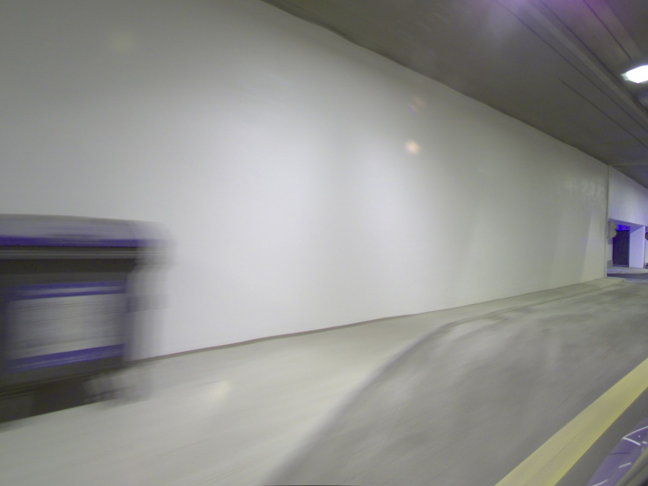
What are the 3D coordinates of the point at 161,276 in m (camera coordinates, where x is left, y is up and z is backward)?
(1.82, -0.36, -4.45)

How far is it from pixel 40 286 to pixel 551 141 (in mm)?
12706

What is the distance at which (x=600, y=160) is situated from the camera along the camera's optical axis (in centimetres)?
1496

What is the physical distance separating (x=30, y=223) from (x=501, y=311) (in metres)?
8.17

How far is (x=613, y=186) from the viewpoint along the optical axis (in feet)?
53.4

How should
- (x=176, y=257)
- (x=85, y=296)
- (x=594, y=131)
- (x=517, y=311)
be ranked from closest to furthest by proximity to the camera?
(x=85, y=296), (x=176, y=257), (x=517, y=311), (x=594, y=131)

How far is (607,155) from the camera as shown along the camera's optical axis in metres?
14.8

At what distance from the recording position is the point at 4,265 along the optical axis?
266 cm

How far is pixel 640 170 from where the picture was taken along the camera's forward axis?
17957mm

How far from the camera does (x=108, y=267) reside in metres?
3.08

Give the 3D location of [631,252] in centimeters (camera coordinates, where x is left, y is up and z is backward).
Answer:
(-1795, -49, -2406)

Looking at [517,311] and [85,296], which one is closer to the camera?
[85,296]

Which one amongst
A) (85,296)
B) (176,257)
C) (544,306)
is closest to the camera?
(85,296)

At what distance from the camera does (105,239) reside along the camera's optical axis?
3065 mm

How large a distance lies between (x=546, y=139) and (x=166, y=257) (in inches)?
434

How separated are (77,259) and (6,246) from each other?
43 centimetres

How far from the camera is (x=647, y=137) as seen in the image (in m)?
12.3

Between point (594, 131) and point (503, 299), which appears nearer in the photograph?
point (503, 299)

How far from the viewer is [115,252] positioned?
3.09 meters

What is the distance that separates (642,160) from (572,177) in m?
5.13

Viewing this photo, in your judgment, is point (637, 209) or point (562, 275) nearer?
point (562, 275)

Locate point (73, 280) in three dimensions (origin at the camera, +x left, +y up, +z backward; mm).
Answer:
(1855, -263, -2921)

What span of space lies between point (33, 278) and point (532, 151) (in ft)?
37.2
